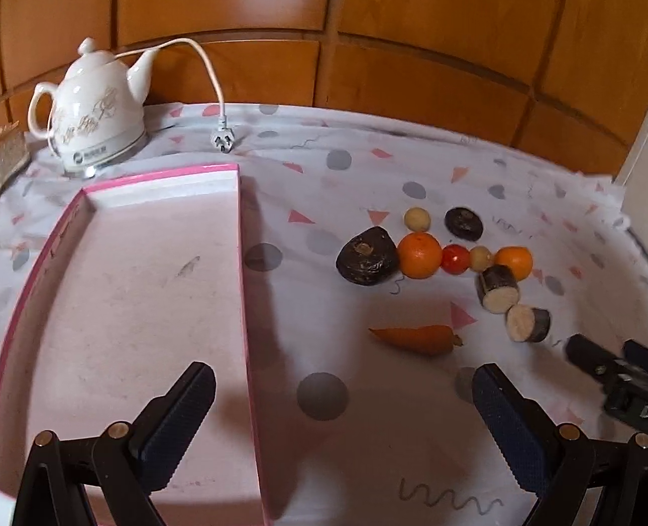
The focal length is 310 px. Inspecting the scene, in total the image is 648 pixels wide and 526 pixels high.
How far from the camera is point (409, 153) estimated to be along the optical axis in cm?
42.0

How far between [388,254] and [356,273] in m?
0.028

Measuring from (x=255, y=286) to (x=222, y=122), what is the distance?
0.840ft

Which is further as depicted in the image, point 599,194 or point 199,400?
point 599,194

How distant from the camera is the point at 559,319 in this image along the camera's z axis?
23.4 centimetres

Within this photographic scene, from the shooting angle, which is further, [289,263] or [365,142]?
[365,142]

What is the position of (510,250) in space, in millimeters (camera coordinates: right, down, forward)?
(178, -14, 258)

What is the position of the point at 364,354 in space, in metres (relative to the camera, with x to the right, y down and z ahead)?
(0.026, 0.059, 0.192)

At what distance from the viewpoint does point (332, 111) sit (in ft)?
1.458

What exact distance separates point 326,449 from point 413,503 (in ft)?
0.191

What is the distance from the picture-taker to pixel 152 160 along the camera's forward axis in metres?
0.313

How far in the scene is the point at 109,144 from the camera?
32.4cm

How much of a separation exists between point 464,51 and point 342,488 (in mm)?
572

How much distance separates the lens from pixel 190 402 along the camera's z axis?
0.278ft

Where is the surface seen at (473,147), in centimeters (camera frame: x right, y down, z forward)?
(26.1, -20.8, 47.3)

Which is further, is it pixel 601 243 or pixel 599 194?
pixel 599 194

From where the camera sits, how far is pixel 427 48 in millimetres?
384

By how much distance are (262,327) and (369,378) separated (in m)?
0.075

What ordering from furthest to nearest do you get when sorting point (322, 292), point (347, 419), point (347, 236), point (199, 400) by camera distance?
point (347, 236)
point (322, 292)
point (347, 419)
point (199, 400)

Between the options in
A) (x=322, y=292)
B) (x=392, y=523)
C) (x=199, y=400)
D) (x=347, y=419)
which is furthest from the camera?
(x=322, y=292)

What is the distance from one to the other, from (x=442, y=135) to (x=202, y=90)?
0.413 meters

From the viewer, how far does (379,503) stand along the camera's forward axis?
0.405 ft

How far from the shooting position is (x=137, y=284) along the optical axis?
0.206 meters
